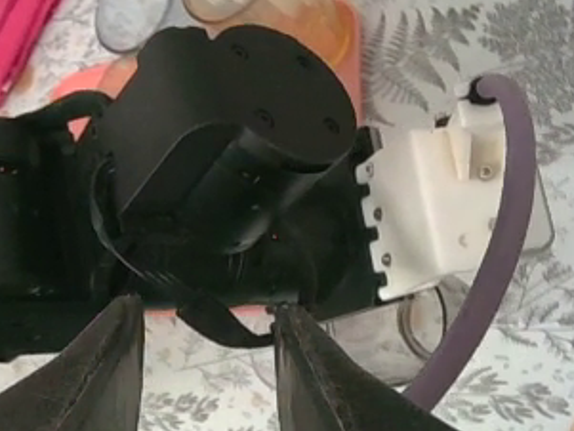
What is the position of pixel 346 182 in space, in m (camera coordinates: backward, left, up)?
(-0.333, -0.025, 0.015)

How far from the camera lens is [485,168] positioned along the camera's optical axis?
282 mm

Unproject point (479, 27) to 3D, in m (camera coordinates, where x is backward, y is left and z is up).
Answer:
(-0.583, -0.144, 0.142)

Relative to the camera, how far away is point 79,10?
2.770ft

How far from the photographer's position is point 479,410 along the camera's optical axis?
1.715 feet

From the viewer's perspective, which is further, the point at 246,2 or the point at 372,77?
the point at 372,77

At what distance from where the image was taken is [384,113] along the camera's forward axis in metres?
0.61

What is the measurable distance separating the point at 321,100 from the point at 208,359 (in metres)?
0.44

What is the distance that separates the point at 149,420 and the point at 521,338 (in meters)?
0.33

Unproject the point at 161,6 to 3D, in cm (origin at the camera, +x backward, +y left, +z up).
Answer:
(-56.7, 9.6, 15.9)

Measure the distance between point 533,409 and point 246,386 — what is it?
22.7cm

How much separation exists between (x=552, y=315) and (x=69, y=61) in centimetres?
58.2

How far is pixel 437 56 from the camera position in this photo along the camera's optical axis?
0.60 m

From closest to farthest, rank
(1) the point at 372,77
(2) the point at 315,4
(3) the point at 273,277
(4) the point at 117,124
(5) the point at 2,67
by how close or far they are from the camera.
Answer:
(4) the point at 117,124 < (3) the point at 273,277 < (2) the point at 315,4 < (1) the point at 372,77 < (5) the point at 2,67

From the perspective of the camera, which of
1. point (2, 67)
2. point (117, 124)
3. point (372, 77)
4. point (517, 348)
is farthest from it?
point (2, 67)

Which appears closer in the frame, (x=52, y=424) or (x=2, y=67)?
(x=52, y=424)

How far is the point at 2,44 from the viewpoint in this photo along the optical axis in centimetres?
85.2

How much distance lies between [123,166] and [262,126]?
4.8 cm

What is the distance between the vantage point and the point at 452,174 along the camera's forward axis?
0.28 m

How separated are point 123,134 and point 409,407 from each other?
16.9cm

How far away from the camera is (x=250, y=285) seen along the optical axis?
0.989ft

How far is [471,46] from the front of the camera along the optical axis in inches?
22.91

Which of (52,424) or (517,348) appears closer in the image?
(52,424)
